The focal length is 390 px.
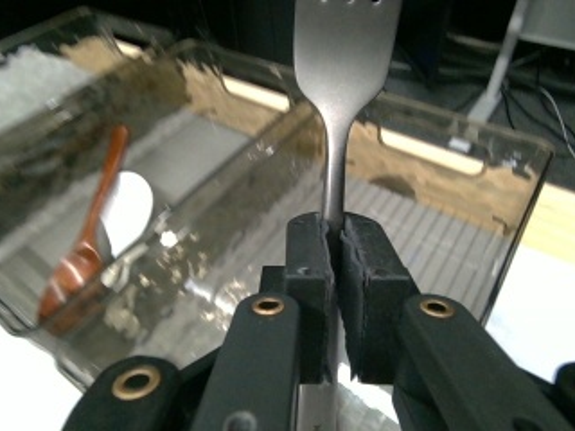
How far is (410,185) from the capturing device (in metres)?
0.32

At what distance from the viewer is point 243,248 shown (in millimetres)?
289

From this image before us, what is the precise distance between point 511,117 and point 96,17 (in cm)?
140.4

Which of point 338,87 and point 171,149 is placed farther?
point 171,149

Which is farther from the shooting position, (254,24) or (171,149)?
(254,24)

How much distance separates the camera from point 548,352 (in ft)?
0.75

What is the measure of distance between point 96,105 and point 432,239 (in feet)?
0.99

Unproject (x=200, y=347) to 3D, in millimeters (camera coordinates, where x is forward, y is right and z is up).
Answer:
(250, -56, -85)

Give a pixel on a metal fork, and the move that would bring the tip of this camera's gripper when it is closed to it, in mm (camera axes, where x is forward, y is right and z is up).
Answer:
(340, 81), offset (-16, 3, 40)

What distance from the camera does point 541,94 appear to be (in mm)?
1463

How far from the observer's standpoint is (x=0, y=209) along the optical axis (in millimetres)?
311

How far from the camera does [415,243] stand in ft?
0.95

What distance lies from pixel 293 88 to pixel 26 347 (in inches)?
10.78

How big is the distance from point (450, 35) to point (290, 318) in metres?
2.10

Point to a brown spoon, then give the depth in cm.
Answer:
(85,237), 28.9 cm

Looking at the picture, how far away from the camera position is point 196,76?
39.3cm

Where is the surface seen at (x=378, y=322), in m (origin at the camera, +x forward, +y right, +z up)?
(0.075, 0.017, -0.021)

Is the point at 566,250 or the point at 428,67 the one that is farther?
the point at 428,67

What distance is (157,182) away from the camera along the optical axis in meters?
0.35
